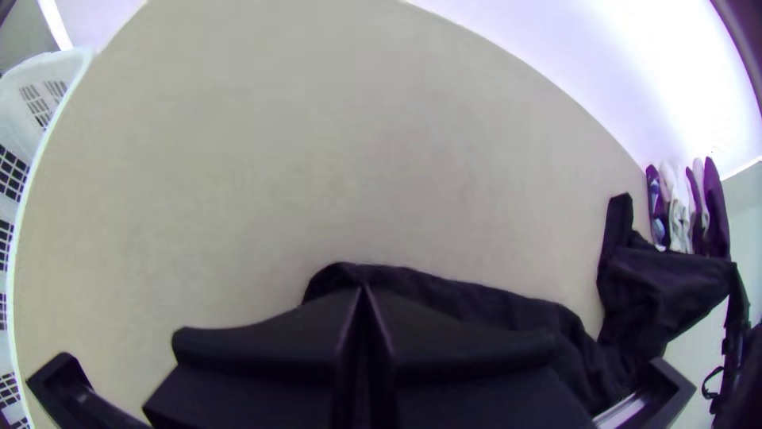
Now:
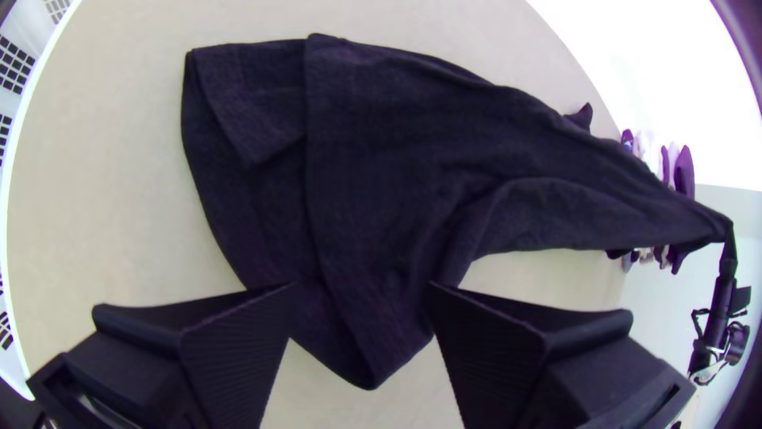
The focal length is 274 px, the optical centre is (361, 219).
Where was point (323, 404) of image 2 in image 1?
out of view
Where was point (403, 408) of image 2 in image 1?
out of view
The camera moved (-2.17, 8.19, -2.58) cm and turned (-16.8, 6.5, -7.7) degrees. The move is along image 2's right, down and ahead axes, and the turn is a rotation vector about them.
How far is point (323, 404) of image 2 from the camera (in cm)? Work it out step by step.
In image 1: out of view, so can't triangulate
Estimated depth ≈ 18.6 cm
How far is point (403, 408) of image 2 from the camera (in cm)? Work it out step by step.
In image 1: out of view, so can't triangulate
Estimated depth ≈ 21.8 cm
